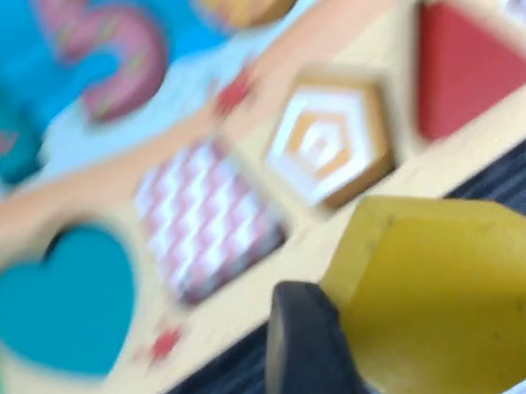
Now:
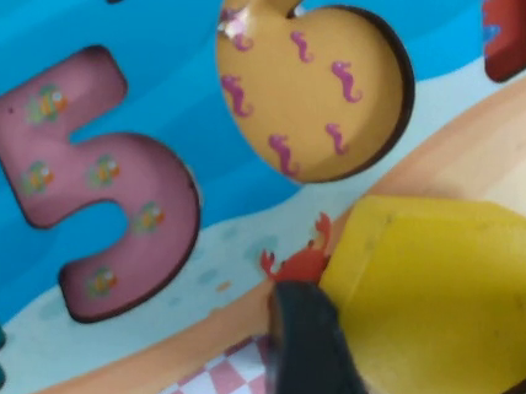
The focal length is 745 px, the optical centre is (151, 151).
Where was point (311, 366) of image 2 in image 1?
on the gripper
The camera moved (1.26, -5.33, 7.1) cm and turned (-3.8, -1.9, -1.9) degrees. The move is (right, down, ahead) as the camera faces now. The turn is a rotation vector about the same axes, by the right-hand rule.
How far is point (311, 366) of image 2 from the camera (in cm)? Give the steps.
In image 1: it moves with the camera, so can't triangulate
Depth: about 8.7 cm
